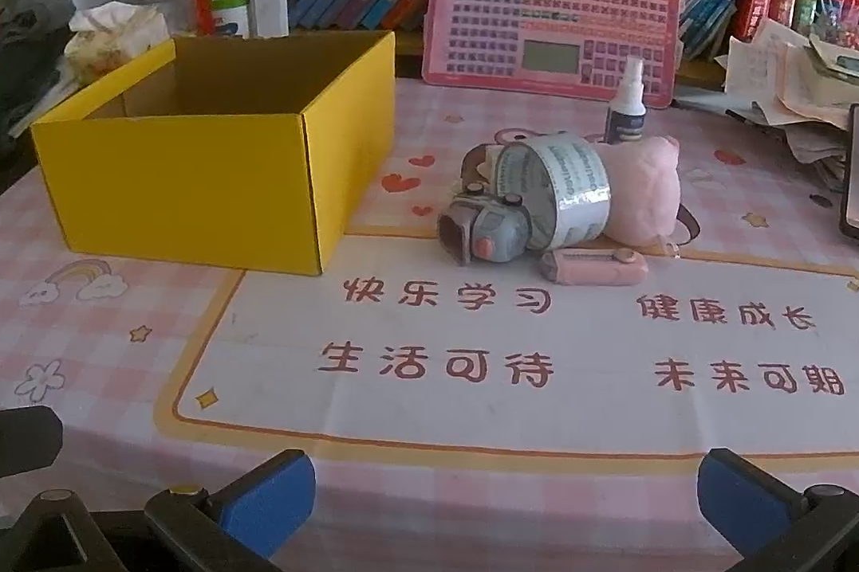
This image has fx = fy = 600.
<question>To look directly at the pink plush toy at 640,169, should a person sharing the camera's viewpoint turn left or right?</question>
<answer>right</answer>
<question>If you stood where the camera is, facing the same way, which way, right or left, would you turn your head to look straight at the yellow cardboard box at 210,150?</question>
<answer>left</answer>
